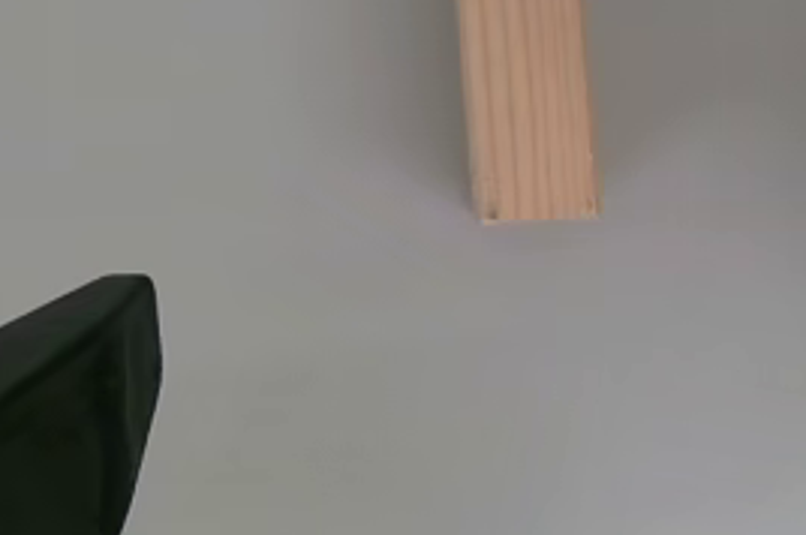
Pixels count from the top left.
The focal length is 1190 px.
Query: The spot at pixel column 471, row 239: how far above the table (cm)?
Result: 0.0 centimeters
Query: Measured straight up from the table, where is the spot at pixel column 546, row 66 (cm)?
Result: 6.2 centimeters
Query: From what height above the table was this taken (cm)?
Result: 40.3 centimeters
